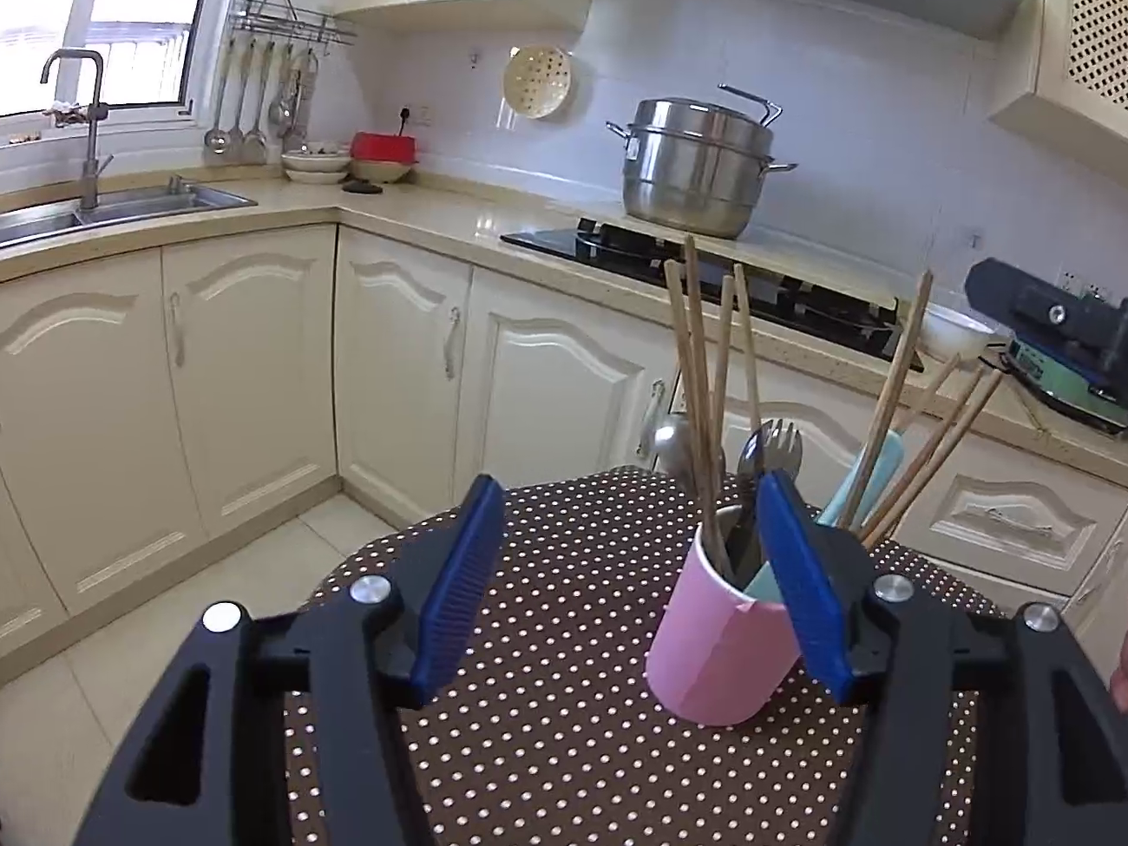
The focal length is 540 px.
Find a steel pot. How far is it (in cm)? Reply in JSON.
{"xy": [698, 161], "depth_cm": 92.9}
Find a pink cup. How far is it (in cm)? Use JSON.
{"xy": [722, 647], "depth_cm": 22.5}
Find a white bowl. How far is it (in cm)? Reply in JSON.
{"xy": [949, 334], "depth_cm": 79.1}
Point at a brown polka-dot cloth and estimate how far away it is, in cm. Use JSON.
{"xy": [554, 772], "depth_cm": 20.3}
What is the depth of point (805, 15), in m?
1.073
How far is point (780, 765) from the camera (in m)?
0.221
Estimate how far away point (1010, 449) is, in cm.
62.5
